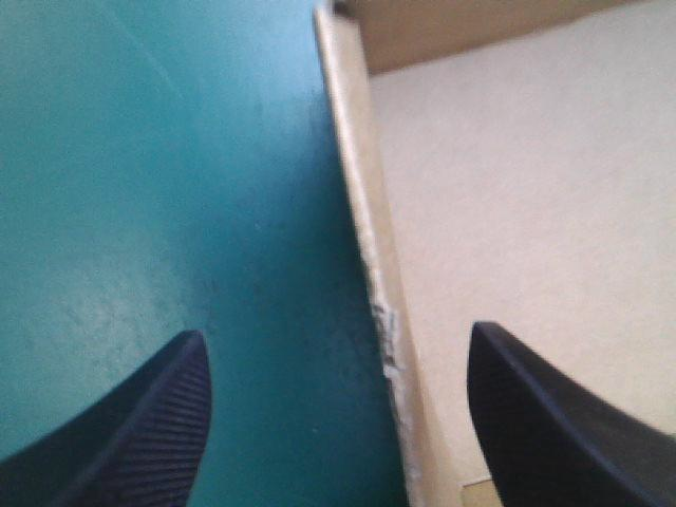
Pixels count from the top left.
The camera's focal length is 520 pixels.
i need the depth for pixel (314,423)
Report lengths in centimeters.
23.2 cm
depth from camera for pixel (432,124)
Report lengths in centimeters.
21.5 cm
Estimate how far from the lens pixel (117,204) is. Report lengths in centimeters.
21.8 cm
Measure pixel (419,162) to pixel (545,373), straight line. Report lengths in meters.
0.136 m
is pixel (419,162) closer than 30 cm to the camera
Yes
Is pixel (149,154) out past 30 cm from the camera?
No
